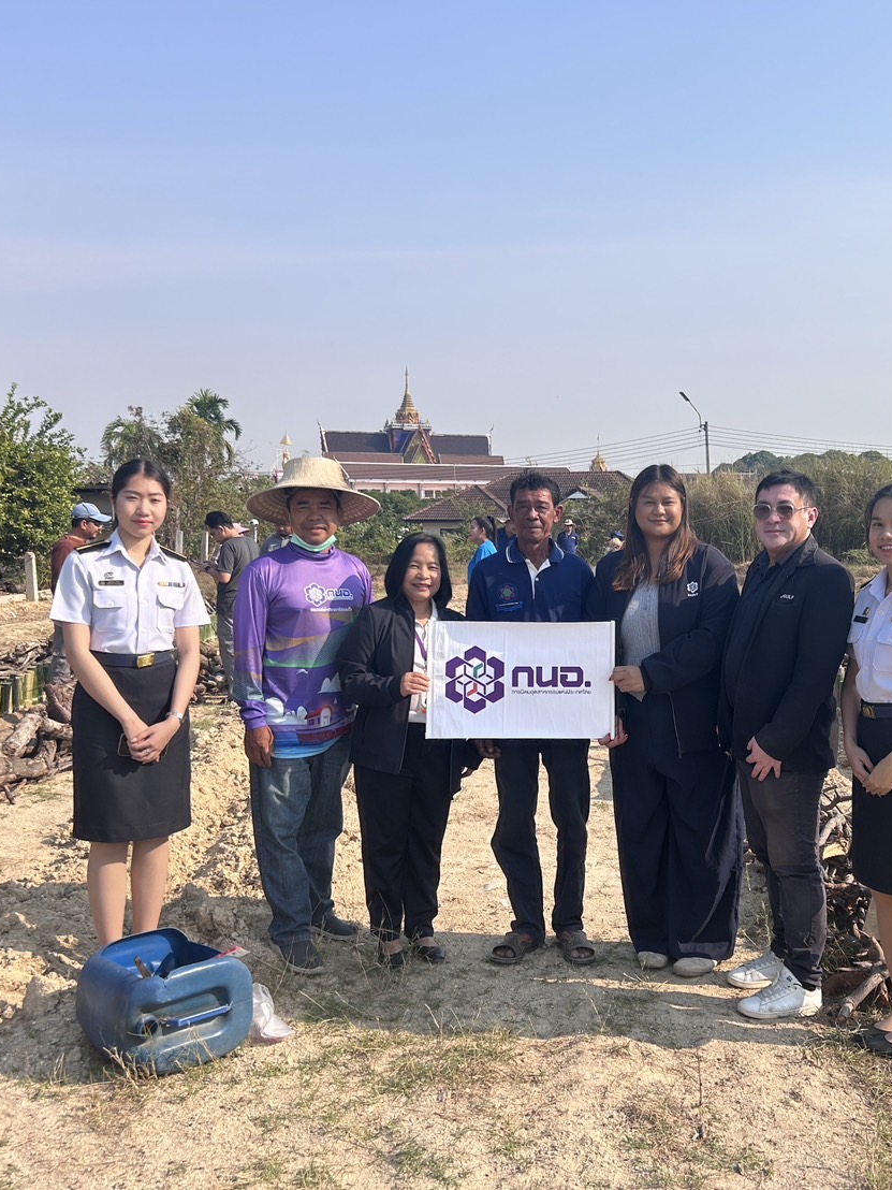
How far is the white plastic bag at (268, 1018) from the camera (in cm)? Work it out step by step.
Opposite edges: (262, 984), (262, 1044)
Actual size ≈ 20.8 cm
Apparent size = 1044 − 984 = 60 px
Focal length ≈ 1060 px
Distance from the camera = focal length × actual size / apparent size = 1060 × 20.8 / 60 = 367.5 cm
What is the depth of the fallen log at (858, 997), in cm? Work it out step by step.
Opposite edges: (884, 966), (836, 1021)
Actual size ≈ 26.8 cm
Apparent size = √((884 − 836)² + (1021 − 966)²) = 73 px
Distance from the camera = focal length × actual size / apparent size = 1060 × 26.8 / 73 = 389.2 cm
